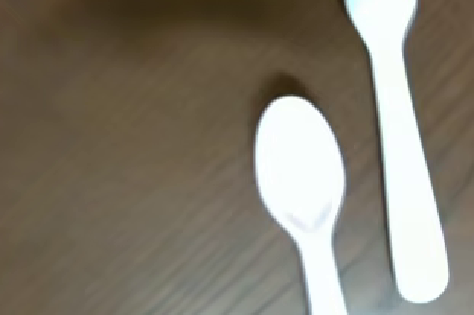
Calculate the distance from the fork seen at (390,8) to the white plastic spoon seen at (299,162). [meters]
0.065m
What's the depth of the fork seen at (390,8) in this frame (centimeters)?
17.6cm
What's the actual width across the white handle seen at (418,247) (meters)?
0.018m
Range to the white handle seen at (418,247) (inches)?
8.0in
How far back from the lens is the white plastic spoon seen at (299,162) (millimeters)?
195mm
